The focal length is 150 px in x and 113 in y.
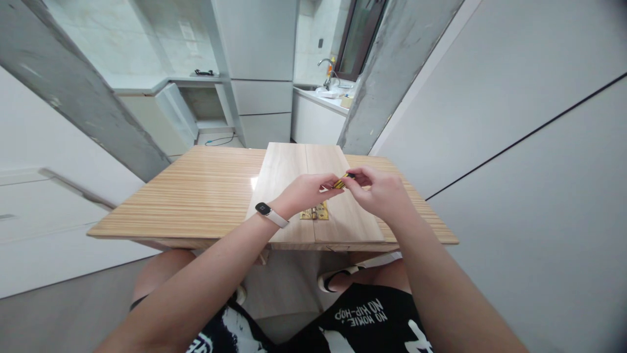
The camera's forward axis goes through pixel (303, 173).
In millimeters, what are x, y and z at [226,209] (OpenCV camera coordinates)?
(-198, 122, 394)

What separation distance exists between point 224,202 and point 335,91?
4.408 feet

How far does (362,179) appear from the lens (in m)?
0.302

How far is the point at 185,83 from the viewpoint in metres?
1.604

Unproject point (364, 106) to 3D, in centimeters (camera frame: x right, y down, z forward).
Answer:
(29.4, -42.9, 73.3)

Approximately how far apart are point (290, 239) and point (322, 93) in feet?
4.380

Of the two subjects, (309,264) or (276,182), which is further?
(309,264)

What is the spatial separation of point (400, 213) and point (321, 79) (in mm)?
2394

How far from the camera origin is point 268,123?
154.7cm

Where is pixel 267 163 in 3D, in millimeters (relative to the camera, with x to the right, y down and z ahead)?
(-135, -56, 573)

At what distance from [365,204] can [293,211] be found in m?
0.126

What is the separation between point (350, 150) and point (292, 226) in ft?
2.406

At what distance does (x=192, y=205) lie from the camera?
0.400 m

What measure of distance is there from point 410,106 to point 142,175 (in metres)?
1.002

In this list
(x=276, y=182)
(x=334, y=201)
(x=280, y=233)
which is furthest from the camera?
(x=276, y=182)

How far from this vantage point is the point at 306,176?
30.5cm

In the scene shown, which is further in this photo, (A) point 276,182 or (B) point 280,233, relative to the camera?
(A) point 276,182

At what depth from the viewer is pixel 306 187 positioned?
0.285m

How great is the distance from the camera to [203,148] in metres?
0.635

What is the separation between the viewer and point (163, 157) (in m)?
0.646

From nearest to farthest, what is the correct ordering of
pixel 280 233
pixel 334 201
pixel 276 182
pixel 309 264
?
pixel 280 233
pixel 334 201
pixel 276 182
pixel 309 264

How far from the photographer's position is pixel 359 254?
984mm
